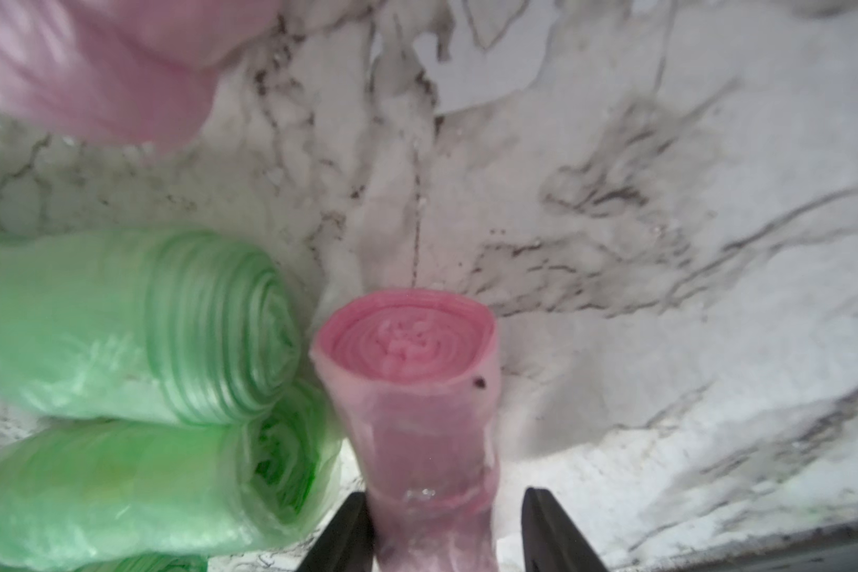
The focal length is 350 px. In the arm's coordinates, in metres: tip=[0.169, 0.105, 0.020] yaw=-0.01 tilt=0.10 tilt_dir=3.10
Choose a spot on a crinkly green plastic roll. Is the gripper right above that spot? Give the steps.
Crinkly green plastic roll: pixel (93, 491)
Spot straight below the gripper: (449, 457)
Error right in the image ≈ -0.088 m
Error up in the image ≈ 0.009 m (as if seen from straight overhead; perspective puts the point's pixel below the landing spot)
Image right, in the arm's axes = (cos(yaw), sin(yaw)) = (cos(-0.01), sin(-0.01)) = (1.000, -0.010)
Image up, in the arm's axes = (-sin(yaw), cos(yaw)) = (0.010, 1.000)
Move = error right × image right + error up × image up = -0.088 × (1.000, -0.010) + 0.009 × (0.010, 1.000) = (-0.088, 0.010) m
Target = tip + move = (0.169, 0.105) + (-0.088, 0.010) = (0.081, 0.115) m
Distance to move = √((-0.088)² + 0.010²) = 0.089 m
Lined up (within 0.02 m)? 0.089 ≥ 0.02, so no
